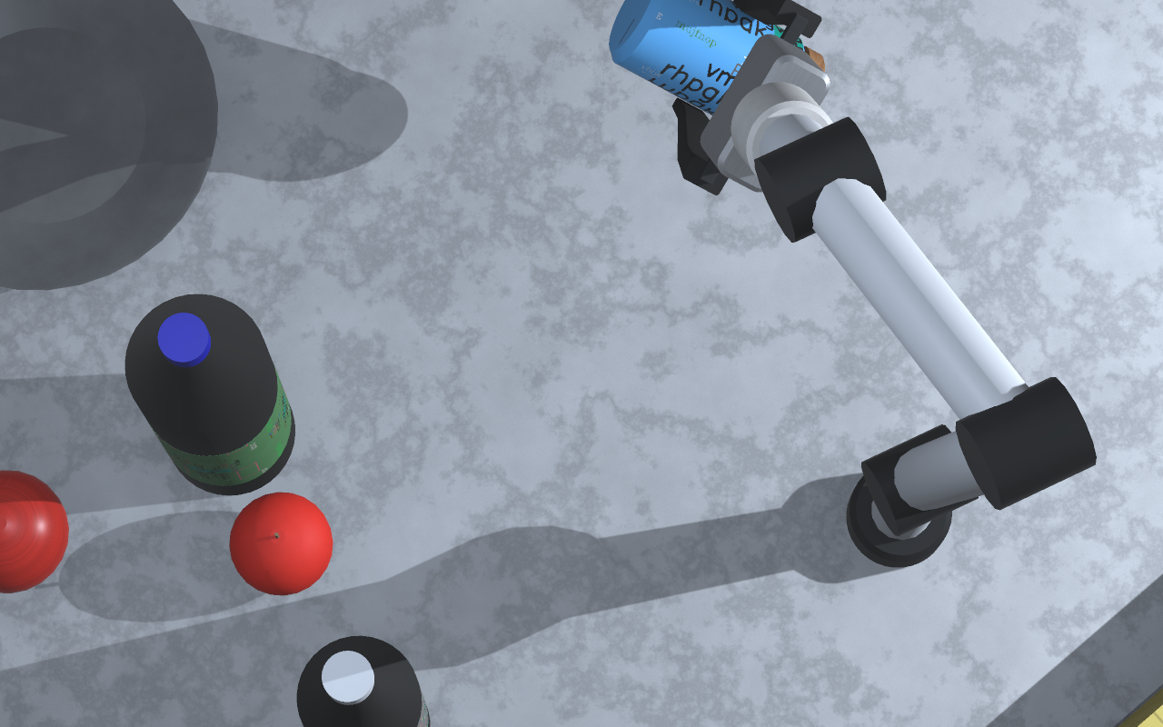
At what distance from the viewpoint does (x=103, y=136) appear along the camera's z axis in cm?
241.0

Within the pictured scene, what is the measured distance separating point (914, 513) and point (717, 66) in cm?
30.8

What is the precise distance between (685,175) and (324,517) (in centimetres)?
36.8

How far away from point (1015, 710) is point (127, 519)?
611 mm

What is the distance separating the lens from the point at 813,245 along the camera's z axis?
240.3 cm

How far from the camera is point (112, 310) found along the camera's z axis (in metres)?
2.390

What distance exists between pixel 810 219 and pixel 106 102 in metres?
0.667

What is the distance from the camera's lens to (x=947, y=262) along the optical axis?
94.53 inches

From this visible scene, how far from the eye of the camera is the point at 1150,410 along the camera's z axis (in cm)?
238.1

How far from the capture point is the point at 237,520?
2315 mm

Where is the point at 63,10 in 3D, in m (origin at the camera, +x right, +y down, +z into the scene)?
(-0.360, -0.245, 2.424)

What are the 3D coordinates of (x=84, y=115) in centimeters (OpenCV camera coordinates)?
(-34.3, -17.1, 241.3)

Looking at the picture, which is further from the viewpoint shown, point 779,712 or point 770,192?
point 779,712

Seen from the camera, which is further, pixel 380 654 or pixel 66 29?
pixel 66 29

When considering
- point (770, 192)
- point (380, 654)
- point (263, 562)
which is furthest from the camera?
point (263, 562)

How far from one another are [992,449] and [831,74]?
64.7 centimetres

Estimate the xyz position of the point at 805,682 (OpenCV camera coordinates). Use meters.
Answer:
(0.150, 0.214, 2.343)

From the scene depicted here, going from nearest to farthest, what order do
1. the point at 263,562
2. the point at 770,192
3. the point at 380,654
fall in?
the point at 770,192
the point at 380,654
the point at 263,562

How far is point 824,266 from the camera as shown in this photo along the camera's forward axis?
2.400 metres

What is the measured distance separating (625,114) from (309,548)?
1.250 ft

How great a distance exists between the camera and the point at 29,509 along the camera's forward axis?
229.1cm

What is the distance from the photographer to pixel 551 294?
2394 mm

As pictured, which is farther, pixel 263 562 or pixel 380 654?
pixel 263 562
